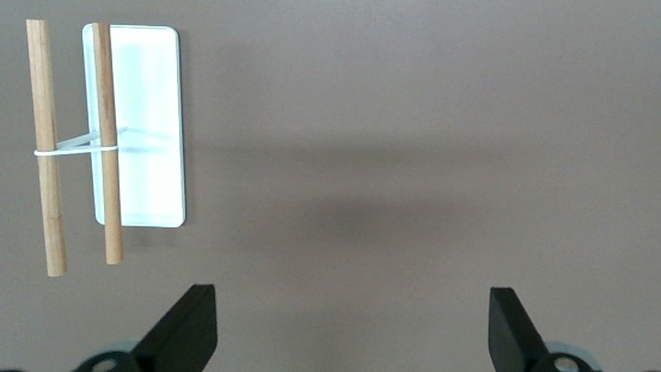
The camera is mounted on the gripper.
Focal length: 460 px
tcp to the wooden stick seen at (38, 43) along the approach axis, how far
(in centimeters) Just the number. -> 25.0
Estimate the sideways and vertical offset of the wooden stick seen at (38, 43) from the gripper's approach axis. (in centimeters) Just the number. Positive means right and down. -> -29.4, -10.9
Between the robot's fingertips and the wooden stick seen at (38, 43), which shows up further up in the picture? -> the wooden stick seen at (38, 43)
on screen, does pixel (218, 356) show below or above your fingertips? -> below
